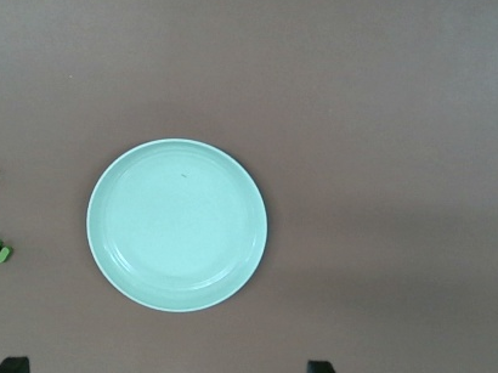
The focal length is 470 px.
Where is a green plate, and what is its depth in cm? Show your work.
Location: (177, 222)
Endpoints: (88, 225), (266, 225)
Span in the image = 266 - 88 = 178 px
Real span: about 19.7 cm
Depth = focal length * real span / span in the image = 470 * 19.7 / 178 = 52.0 cm
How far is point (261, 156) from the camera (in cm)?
51.9
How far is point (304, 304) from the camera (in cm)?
55.6
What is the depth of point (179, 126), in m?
0.52
